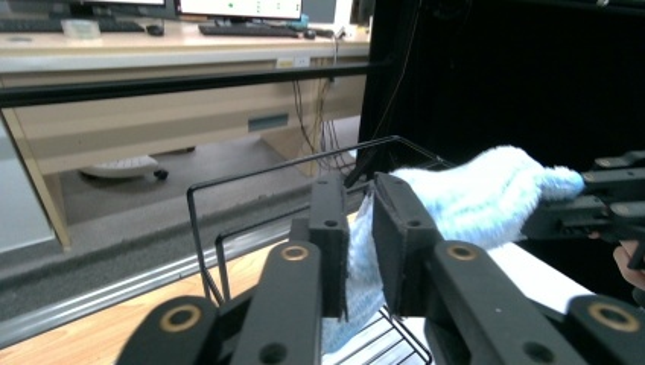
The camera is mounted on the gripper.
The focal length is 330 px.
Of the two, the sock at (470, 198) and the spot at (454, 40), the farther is the spot at (454, 40).
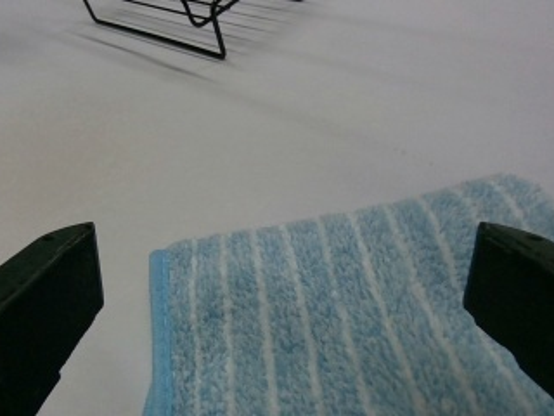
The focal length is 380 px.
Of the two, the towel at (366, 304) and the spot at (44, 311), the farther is the towel at (366, 304).
